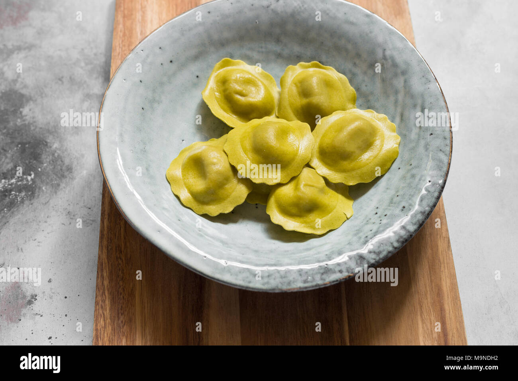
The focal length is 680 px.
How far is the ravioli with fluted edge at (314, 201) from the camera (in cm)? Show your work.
Edges: (267, 201), (353, 201)
True span ~ 6.0 cm
Span in pixels = 353 - 267 = 86 px
Depth = focal length * true span / span in pixels = 680 * 6.0 / 86 = 47.4 cm
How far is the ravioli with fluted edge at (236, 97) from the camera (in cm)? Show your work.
Edges: (202, 92), (279, 92)
True span ~ 5.8 cm
Span in pixels = 279 - 202 = 77 px
Depth = focal length * true span / span in pixels = 680 * 5.8 / 77 = 51.2 cm
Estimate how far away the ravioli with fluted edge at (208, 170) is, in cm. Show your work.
Edges: (191, 144), (226, 213)
True span ~ 5.5 cm
Span in pixels = sqrt((226 - 191)**2 + (213 - 144)**2) = 77 px
Depth = focal length * true span / span in pixels = 680 * 5.5 / 77 = 48.6 cm
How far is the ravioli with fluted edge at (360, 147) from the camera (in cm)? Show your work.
Edges: (313, 147), (398, 147)
True span ~ 6.0 cm
Span in pixels = 398 - 313 = 85 px
Depth = focal length * true span / span in pixels = 680 * 6.0 / 85 = 48.0 cm
